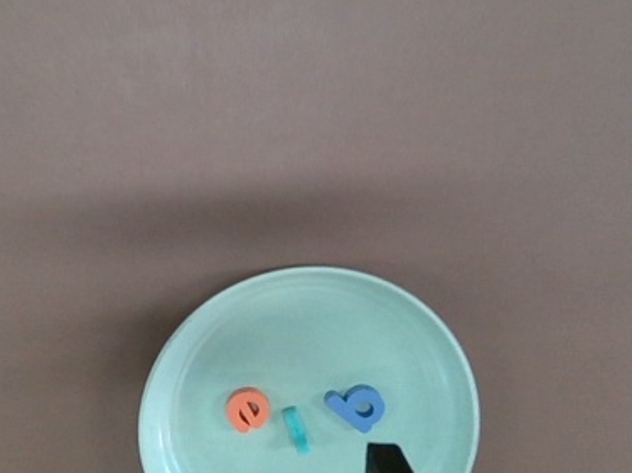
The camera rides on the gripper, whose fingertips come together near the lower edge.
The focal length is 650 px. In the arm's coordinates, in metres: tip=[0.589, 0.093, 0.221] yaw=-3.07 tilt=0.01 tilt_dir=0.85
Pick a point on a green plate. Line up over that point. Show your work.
Green plate: pixel (422, 356)
Where the gripper would land: (204, 278)
Error right in the picture: about 0.127 m
Error up in the picture: about -0.047 m
Picture right, in the arm's axes = (cos(yaw), sin(yaw)) = (cos(-3.07), sin(-3.07)) = (-0.997, -0.072)
Picture up, in the arm's axes = (-sin(yaw), cos(yaw)) = (0.072, -0.997)
Move = error right * picture right + error up * picture up = 0.127 * (-0.997, -0.072) + (-0.047) * (0.072, -0.997) = (-0.130, 0.038) m
Target = tip + move = (0.589, 0.093) + (-0.130, 0.038) = (0.459, 0.131) m
Length of the move = sqrt((-0.130)^2 + 0.038^2) = 0.135 m
Already lined up (within 0.02 m)? 0.135 >= 0.02, so no
